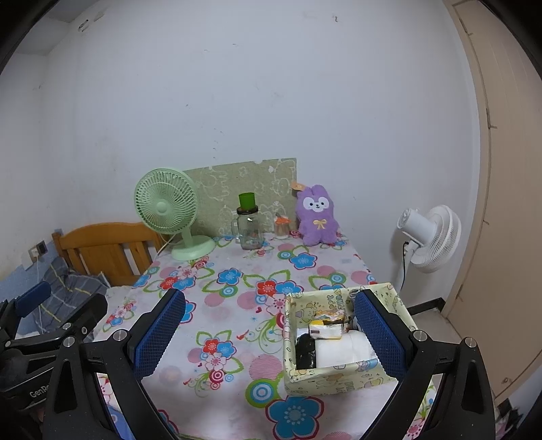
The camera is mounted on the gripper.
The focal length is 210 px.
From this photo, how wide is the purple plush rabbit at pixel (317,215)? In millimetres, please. That'd be about 126 millimetres.
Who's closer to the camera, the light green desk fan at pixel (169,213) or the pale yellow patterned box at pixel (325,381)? I'd say the pale yellow patterned box.
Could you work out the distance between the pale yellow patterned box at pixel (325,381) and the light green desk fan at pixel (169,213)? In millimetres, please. My estimate is 570 millimetres.
